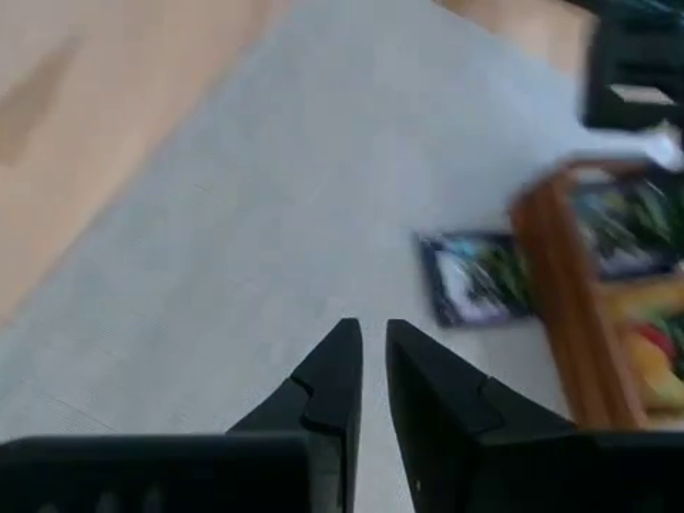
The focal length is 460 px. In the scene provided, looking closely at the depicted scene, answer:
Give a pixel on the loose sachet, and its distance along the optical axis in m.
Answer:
[479,278], 0.314 m

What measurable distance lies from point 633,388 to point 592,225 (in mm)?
99

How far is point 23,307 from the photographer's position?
23.9 cm

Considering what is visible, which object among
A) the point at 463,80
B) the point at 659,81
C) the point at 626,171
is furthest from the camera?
the point at 463,80

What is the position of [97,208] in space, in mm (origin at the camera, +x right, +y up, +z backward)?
(-143, 28, -267)

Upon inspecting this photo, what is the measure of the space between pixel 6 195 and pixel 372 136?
0.761ft

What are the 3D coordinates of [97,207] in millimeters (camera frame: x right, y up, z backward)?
(-143, 29, -267)

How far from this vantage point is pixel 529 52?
1.350ft

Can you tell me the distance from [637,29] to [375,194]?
0.167m

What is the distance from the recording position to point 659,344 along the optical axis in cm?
26.9

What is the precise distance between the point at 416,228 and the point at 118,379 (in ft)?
0.663

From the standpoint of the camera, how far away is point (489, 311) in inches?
12.06

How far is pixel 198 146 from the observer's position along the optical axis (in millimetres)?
298

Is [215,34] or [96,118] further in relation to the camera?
[215,34]

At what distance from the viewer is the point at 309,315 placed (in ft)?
0.903

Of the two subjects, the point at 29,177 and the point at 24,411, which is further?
the point at 29,177

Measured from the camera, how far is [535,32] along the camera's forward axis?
42.3cm

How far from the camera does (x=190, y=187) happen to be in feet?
0.939
